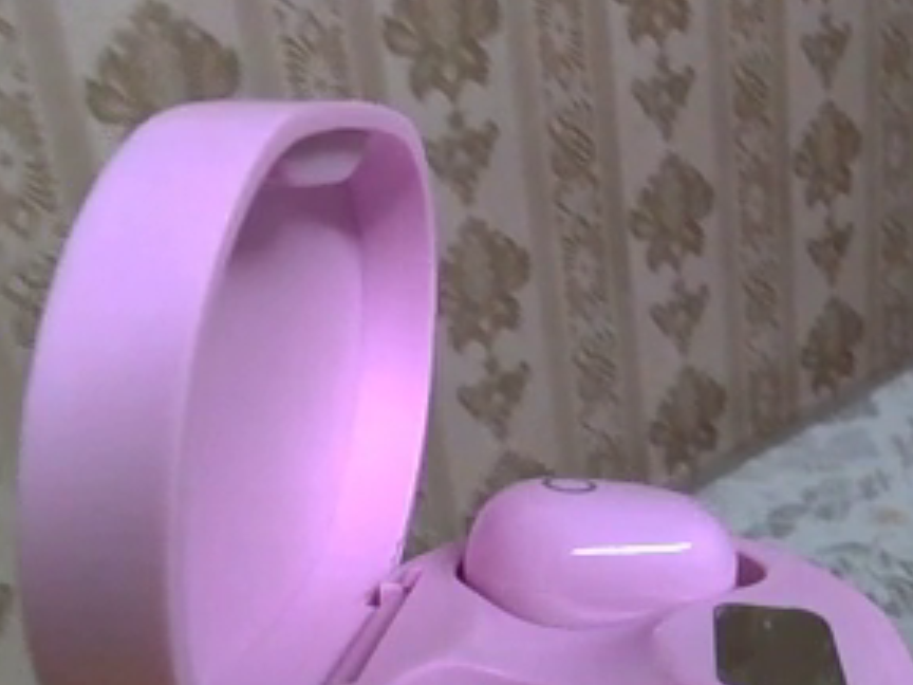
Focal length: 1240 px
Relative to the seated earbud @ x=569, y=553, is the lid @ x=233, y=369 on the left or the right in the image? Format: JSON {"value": "left"}
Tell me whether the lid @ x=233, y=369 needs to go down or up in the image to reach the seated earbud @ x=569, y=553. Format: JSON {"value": "down"}
